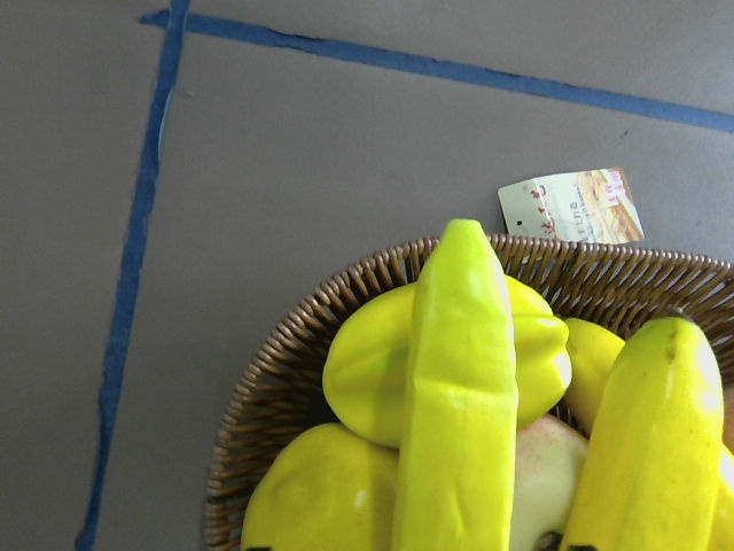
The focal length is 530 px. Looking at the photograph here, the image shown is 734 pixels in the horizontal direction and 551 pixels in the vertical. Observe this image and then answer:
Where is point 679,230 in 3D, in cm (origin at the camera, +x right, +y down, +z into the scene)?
(17.1, -2.4, 29.0)

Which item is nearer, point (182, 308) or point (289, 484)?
point (289, 484)

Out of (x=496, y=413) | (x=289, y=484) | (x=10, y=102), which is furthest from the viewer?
(x=10, y=102)

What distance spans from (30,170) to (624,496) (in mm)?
285

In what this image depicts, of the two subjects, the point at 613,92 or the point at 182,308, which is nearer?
the point at 182,308

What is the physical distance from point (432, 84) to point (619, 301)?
0.145 metres

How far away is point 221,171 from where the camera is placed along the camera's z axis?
0.264m

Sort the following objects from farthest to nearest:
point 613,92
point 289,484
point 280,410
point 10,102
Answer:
point 613,92 → point 10,102 → point 280,410 → point 289,484

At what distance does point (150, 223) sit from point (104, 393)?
0.084 m

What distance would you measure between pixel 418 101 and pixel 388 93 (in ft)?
0.053

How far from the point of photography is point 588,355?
0.744 ft

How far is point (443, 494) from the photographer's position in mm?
159

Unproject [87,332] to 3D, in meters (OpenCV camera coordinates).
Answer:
(-0.134, 0.028, 0.252)

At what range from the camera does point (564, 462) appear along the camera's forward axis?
0.649ft

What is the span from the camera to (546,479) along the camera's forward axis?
19.4 cm

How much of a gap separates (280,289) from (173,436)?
0.283ft

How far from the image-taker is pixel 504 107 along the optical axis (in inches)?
11.13

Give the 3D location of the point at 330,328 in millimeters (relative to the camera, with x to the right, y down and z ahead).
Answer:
(-16, 24, 231)

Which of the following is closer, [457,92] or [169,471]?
[169,471]

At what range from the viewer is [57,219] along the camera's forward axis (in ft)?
0.831

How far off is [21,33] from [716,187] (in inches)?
14.61

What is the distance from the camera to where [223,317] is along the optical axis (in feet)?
0.852

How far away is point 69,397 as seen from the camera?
250 mm
